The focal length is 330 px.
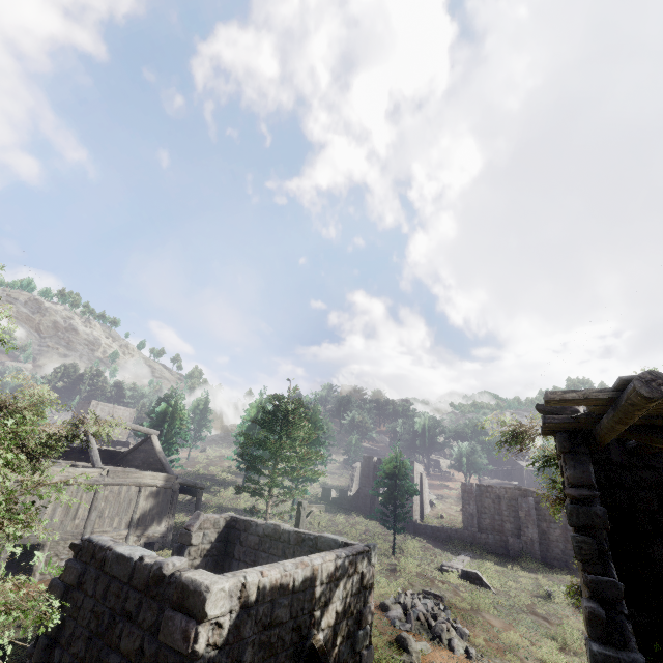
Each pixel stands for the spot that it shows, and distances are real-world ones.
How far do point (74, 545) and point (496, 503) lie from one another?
35370mm

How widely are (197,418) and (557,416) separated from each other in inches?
2513

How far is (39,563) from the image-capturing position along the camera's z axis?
15594 millimetres

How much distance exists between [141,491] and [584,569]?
2200 cm

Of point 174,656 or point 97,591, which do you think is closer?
point 174,656

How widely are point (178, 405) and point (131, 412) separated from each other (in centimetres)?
2128

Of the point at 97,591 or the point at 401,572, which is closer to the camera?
the point at 97,591

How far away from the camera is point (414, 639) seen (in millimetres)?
13977

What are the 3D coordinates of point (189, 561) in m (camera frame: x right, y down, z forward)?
(-4.49, 7.27, 10.46)

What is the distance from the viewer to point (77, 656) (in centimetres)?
573

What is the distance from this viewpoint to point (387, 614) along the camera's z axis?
1565 cm

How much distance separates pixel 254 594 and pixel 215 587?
0.96 m

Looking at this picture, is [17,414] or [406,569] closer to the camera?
[17,414]

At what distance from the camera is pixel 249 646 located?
5406 millimetres

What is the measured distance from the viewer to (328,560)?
295 inches

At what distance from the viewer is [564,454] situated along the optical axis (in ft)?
21.4

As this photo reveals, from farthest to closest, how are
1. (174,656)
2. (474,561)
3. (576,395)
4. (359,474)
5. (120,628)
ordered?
(359,474), (474,561), (120,628), (174,656), (576,395)

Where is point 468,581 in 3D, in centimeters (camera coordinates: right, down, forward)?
(921, 1678, 2223)

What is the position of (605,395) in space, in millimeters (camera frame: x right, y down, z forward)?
(3400, 791, 4113)

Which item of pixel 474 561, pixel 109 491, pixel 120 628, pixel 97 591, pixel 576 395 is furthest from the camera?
pixel 474 561

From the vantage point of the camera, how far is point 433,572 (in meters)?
22.5

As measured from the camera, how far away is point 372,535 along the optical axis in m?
29.3

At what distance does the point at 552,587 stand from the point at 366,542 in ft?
43.0
